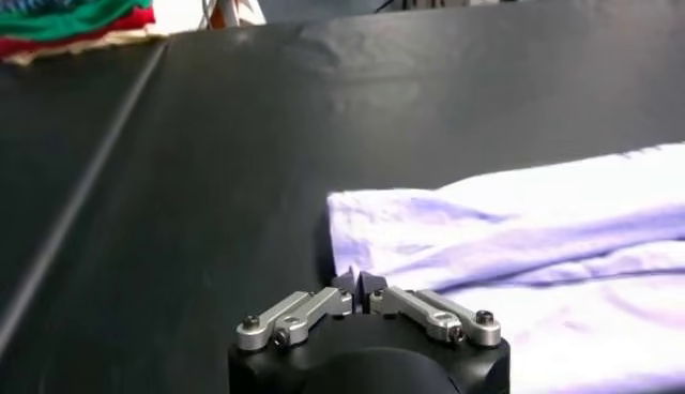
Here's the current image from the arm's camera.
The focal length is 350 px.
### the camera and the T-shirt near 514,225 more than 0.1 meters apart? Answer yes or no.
yes

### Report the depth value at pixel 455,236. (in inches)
9.8 inches

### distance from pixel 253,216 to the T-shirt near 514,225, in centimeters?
20.3 centimeters

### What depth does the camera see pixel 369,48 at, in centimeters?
48.7 centimeters

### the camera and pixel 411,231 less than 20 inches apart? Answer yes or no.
yes

